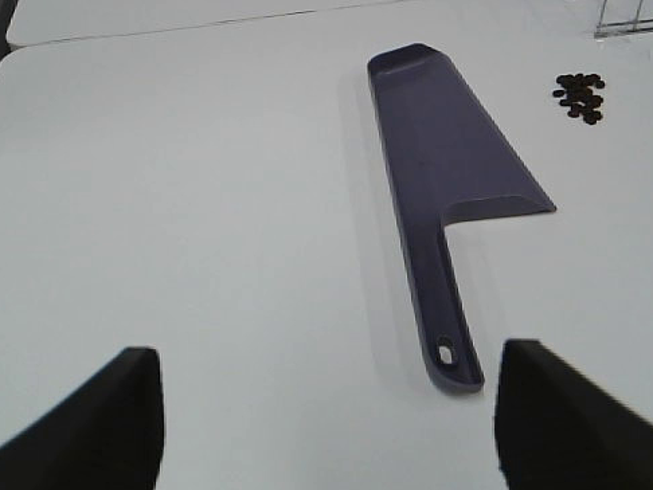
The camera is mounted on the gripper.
Based on this photo, what's the distance between the dustpan at pixel (454, 159) and the spot at (487, 91) (cm)? Reply in plain English.
From the dustpan at pixel (454, 159) to the spot at (487, 91) it is 9.1cm.
How far does the dustpan at pixel (454, 159) lie from the point of view of this shot (cm)? Reply in plain English.
In camera coordinates, the dustpan at pixel (454, 159) has a depth of 51.2cm.
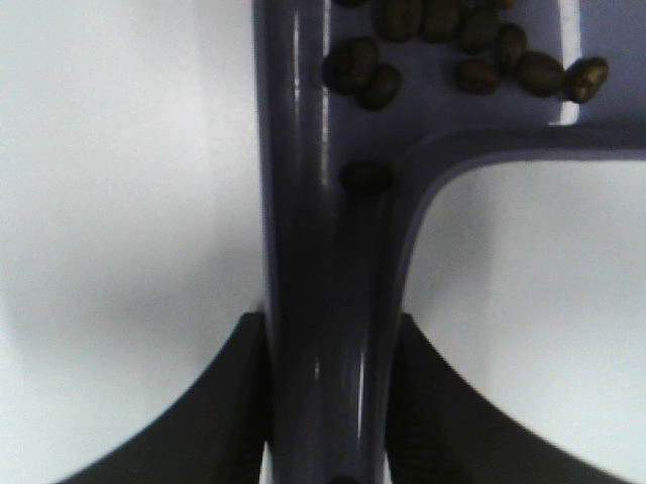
Based on this photo, what's the distance between the spot at (80, 355) and the coffee bean at pixel (476, 77) (cm)? Reply in plain English.
From the spot at (80, 355) to the coffee bean at pixel (476, 77) it is 11.9cm.
How far does the spot at (361, 407) lie from the point of view of this shot (cm)? Reply in plain English.
In camera coordinates, the spot at (361, 407) has a depth of 12.8cm.
